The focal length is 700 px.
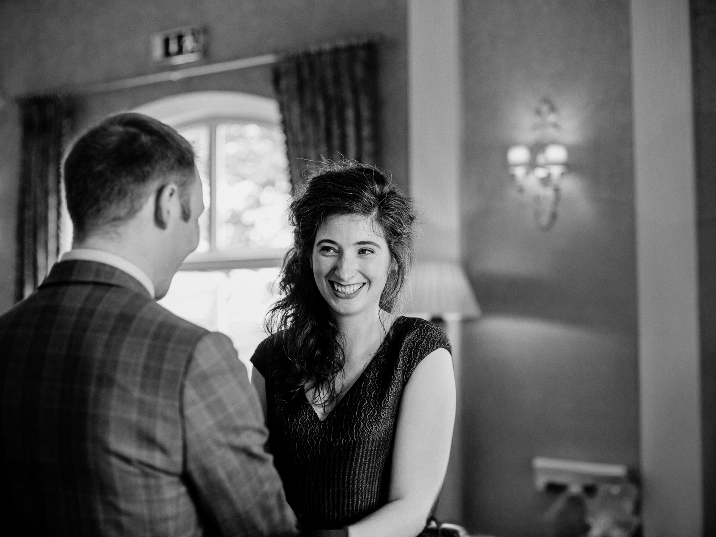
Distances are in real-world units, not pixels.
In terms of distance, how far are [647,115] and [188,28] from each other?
3.49 meters

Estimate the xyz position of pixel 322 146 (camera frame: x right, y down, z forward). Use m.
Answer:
(-0.24, -0.84, 4.78)

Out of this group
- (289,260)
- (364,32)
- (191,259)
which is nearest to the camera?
(289,260)

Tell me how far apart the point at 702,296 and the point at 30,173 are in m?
5.32

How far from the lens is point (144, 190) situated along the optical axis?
1.14 m

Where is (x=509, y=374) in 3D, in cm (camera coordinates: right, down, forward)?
(93, 65, 429)

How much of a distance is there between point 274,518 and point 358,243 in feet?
2.65

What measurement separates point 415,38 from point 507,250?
60.7 inches

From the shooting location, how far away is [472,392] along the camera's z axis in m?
4.37

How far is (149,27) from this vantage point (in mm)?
5695

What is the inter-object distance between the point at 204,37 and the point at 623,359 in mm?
3855

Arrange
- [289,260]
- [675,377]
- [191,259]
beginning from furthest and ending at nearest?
[191,259], [675,377], [289,260]

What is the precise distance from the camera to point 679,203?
3.87 meters

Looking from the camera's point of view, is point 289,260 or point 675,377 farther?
point 675,377

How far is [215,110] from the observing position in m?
5.70

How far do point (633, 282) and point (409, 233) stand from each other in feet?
8.33

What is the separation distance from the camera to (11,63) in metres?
6.37

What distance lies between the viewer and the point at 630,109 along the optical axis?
13.3 feet

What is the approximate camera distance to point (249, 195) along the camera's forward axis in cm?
558

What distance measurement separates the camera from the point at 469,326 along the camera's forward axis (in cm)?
439

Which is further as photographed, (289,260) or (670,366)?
(670,366)

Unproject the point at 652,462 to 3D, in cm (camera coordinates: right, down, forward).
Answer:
(164, 108, 390)

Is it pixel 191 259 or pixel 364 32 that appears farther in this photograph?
pixel 191 259
